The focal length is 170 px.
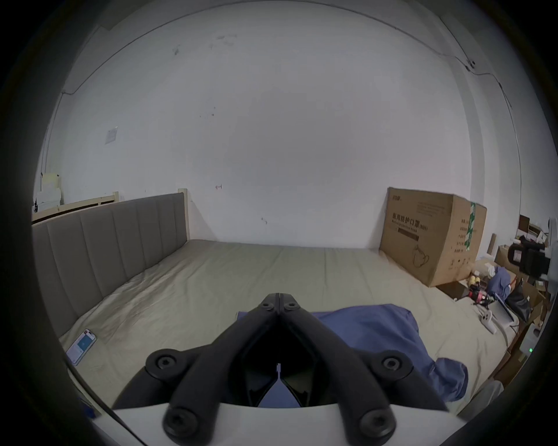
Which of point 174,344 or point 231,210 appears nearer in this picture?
point 174,344

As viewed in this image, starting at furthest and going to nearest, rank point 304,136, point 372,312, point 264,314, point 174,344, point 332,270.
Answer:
point 304,136
point 332,270
point 372,312
point 174,344
point 264,314

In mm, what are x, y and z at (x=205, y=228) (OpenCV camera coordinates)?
(-552, 38, 1155)

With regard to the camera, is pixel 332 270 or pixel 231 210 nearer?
pixel 332 270

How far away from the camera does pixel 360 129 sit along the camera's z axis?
0.979m

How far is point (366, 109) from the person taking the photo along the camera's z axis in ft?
3.071

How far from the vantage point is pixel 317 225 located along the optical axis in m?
1.147

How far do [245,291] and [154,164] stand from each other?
1233 millimetres

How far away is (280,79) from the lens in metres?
0.904

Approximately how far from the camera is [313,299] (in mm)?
585

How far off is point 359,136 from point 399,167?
41.7 centimetres

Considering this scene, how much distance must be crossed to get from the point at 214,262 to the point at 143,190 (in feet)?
3.257

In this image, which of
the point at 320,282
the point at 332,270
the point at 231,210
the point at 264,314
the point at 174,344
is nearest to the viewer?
the point at 264,314

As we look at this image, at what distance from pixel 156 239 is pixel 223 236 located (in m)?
0.500

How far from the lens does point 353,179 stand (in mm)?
1069

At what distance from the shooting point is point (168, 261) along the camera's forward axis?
0.765 metres

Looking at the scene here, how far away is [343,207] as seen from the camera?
3.660 ft

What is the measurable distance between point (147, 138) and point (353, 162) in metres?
1.669

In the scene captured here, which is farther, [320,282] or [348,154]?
[348,154]

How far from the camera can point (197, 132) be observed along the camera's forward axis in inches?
39.15

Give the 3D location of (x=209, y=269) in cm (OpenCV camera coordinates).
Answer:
(-34.6, 22.8, 74.8)

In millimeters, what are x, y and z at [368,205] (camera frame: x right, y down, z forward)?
(667, -138, 1109)

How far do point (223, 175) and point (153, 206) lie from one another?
0.516 m
